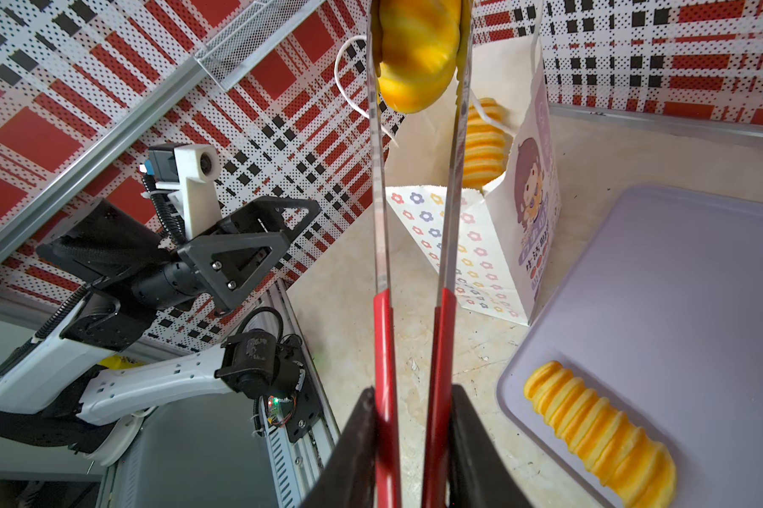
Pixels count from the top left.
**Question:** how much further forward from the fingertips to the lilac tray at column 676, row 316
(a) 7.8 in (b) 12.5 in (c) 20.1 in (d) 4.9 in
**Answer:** (a)

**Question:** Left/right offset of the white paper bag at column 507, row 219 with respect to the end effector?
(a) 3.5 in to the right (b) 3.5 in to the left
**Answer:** (a)

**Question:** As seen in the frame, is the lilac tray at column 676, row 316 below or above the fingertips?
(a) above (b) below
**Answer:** (a)

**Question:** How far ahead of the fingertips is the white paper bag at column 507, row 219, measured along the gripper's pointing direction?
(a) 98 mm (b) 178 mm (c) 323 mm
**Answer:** (b)

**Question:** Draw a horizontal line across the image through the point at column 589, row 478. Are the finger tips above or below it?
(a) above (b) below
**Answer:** (a)

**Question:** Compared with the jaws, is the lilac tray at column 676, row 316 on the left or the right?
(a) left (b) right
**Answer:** (b)

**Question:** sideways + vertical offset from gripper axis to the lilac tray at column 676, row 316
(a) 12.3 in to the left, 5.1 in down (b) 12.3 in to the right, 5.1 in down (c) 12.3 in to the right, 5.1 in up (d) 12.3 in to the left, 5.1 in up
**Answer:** (b)

